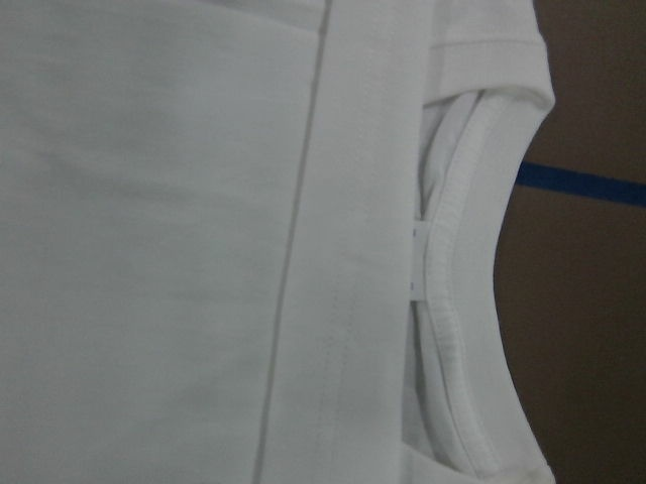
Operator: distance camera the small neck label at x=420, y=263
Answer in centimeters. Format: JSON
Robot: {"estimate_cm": 17.1}
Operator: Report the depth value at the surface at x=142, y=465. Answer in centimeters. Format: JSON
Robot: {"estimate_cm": 14.8}
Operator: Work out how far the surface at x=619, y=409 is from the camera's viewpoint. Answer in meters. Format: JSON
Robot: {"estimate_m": 0.189}
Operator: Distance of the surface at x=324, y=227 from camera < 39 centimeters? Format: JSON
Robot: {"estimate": true}
